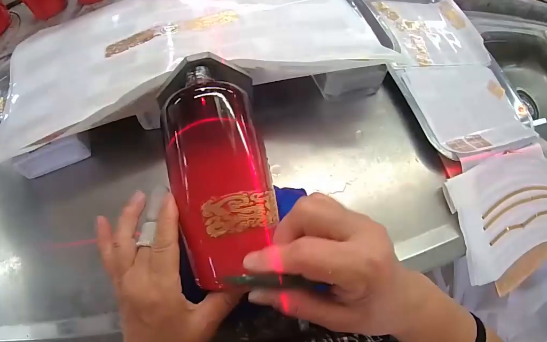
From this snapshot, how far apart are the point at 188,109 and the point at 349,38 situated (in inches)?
10.44

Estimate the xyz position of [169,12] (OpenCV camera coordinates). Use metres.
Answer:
(-0.141, -0.231, 0.417)

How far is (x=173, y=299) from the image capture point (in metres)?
0.22

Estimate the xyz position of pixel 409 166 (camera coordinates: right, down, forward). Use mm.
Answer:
(176, -9, 400)

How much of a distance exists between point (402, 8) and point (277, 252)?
0.56 m

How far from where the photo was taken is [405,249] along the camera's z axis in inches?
13.85

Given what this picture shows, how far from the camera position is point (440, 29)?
53.6 cm

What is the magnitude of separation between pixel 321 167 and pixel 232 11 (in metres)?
0.25

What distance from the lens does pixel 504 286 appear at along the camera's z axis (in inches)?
13.05

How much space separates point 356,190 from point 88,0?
54.4cm

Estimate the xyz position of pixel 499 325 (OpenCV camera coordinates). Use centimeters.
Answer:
(72.3, 44.3, 75.4)

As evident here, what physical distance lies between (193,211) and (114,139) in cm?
40.3

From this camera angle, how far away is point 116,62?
0.38 m

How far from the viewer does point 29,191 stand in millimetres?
374

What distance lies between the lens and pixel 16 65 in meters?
0.38

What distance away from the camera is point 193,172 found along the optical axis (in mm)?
258

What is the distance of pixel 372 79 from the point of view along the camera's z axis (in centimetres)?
41.6

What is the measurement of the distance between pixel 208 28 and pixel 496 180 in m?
0.45
